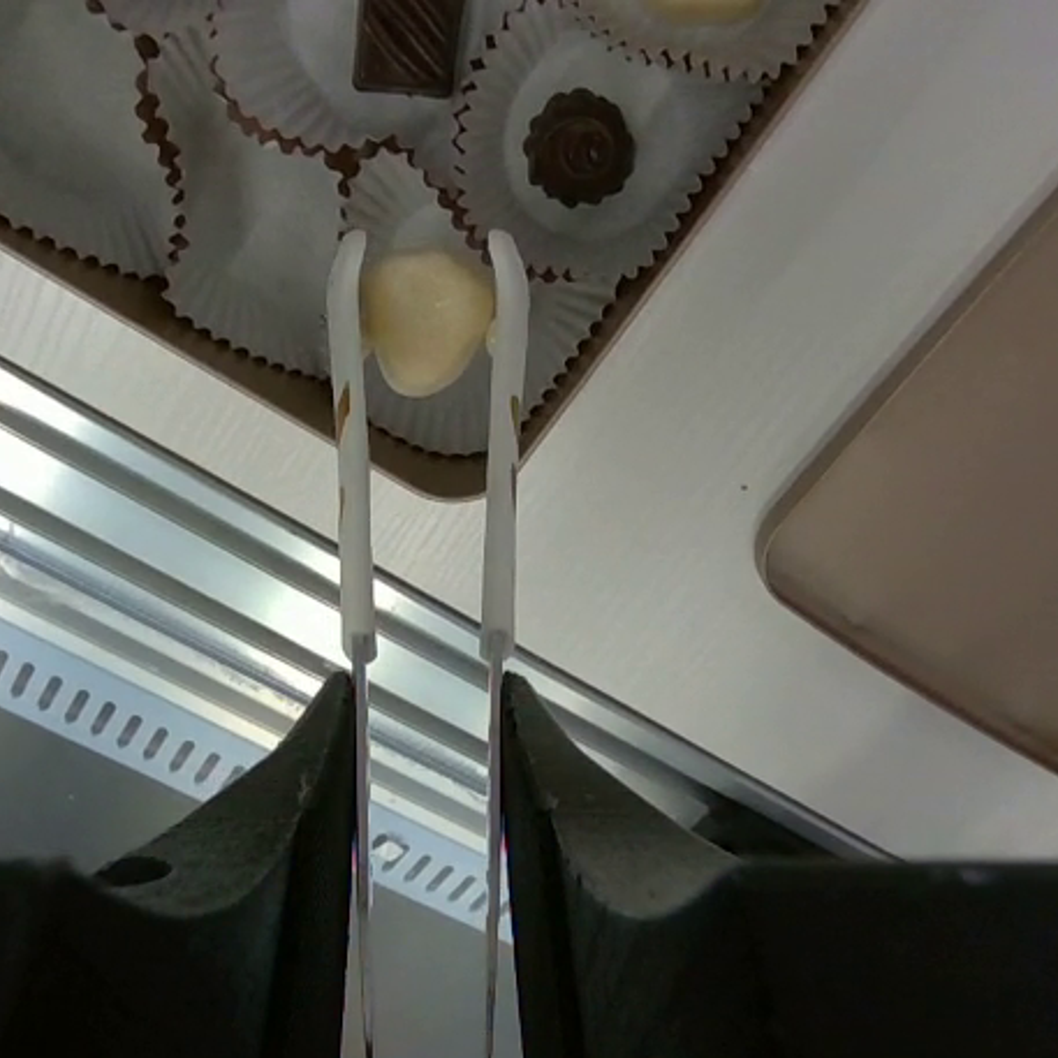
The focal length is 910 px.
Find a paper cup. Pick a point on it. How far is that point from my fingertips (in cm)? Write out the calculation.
Where the fingertips would meet: at (428, 684), depth ≈ 14.9 cm
Paper cup: at (262, 218), depth ≈ 24.0 cm
Forward = object depth - fingertip depth = 24.0 - 14.9 = 9.1 cm
Right of the fingertips ≈ -4.5 cm
Down from the fingertips ≈ -11.1 cm
Total distance = sqrt(forward^2 + right^2 + down^2) = sqrt(9.1^2 + (-4.5)^2 + (-11.1)^2) = 15.0 cm
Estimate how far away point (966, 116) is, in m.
0.245
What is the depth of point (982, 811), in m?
0.366
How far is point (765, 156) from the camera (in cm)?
25.2
